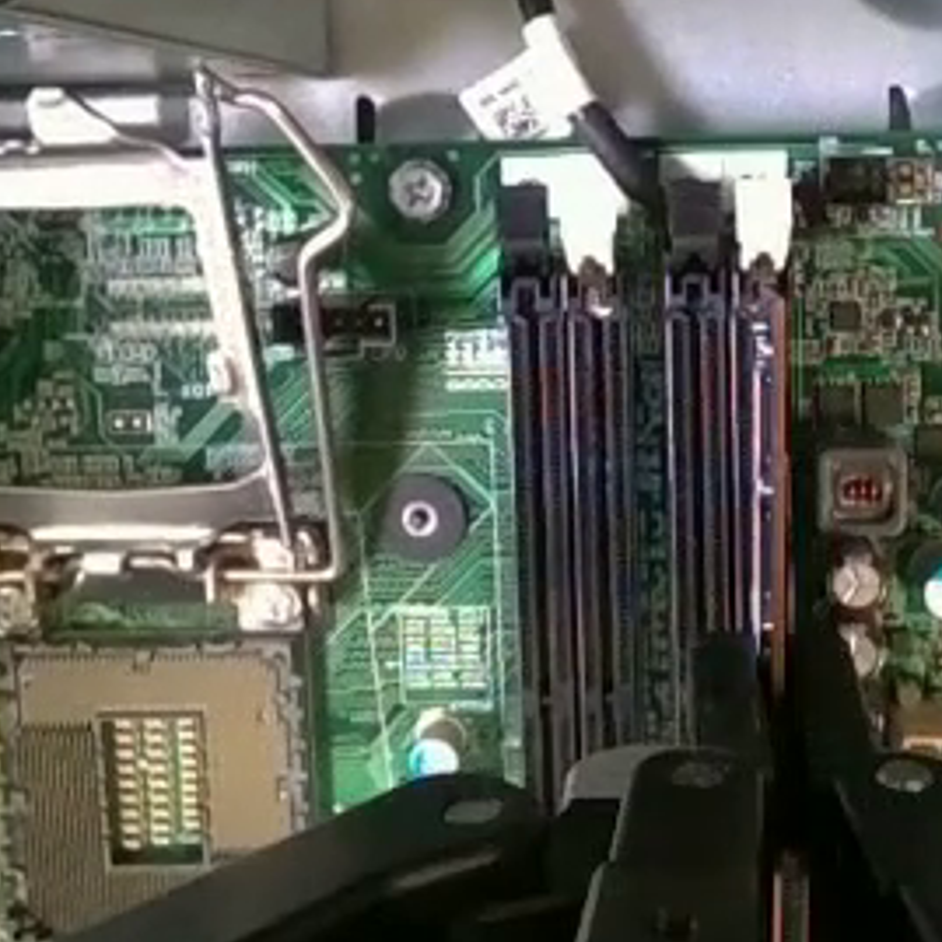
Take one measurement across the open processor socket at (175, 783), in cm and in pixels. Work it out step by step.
Real size ≈ 4.0 cm
Edge pixels: (7, 791), (297, 778)
Size in the image = sqrt((297 - 7)^2 + (791 - 778)^2) = 290 px
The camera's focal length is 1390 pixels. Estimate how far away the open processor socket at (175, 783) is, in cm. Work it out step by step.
Distance from the camera = focal length * real size / size in the image = 1390 * 4.0 / 290 = 19.2 cm
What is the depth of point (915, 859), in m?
0.101
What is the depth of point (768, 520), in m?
0.165
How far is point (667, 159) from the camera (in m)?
0.180
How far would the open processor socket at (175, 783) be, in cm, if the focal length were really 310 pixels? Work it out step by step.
Distance from the camera = focal length * real size / size in the image = 310 * 4.0 / 290 = 4.3 cm
